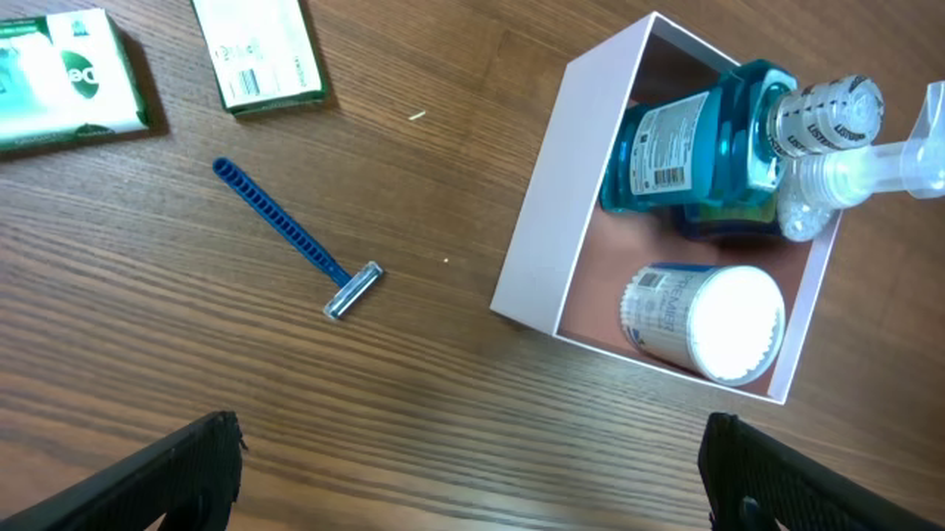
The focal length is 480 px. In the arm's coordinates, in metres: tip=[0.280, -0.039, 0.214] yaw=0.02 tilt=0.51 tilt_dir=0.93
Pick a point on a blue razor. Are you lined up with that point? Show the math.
Blue razor: at (352, 285)
Spot straight below the gripper: (358, 300)
Error right in the picture ≈ -0.004 m
Error up in the picture ≈ 0.010 m
Picture right, in the arm's axes = (cos(yaw), sin(yaw)) = (cos(0.02), sin(0.02)) = (1.000, 0.020)
Picture up, in the arm's axes = (-sin(yaw), cos(yaw)) = (-0.020, 1.000)
Move = error right × picture right + error up × picture up = -0.004 × (1.000, 0.020) + 0.010 × (-0.020, 1.000) = (-0.004, 0.010) m
New position = tip + move = (0.280, -0.039) + (-0.004, 0.010) = (0.276, -0.029) m
Distance to move = √((-0.004)² + 0.010²) = 0.011 m
Lined up (within 0.02 m)? 0.011 < 0.02, so yes
